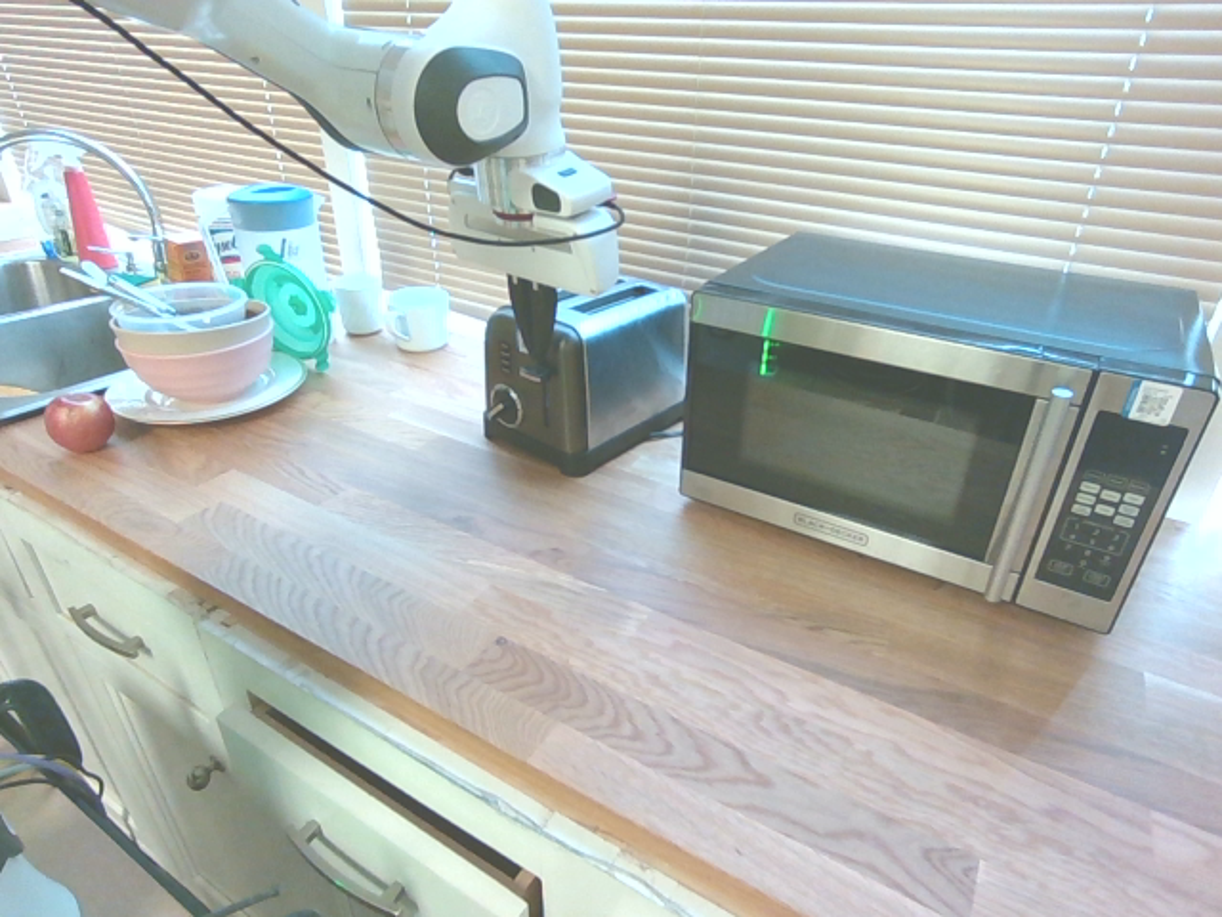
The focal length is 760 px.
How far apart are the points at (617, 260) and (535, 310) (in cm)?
11.4
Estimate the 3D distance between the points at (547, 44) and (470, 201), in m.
0.172
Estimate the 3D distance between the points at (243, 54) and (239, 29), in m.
0.018
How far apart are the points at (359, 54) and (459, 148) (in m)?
0.108
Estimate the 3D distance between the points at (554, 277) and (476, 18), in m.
0.224
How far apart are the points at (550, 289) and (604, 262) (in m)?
0.087
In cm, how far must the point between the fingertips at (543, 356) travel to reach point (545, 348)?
1.9
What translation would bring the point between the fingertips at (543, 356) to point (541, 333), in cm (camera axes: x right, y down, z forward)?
0.1, -1.9, -3.4
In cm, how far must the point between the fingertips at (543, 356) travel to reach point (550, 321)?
4.7
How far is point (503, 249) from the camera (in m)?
0.750
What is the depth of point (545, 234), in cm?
70.8
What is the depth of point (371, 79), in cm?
58.0
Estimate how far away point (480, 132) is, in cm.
58.6
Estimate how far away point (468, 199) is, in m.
0.745
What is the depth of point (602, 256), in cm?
68.5
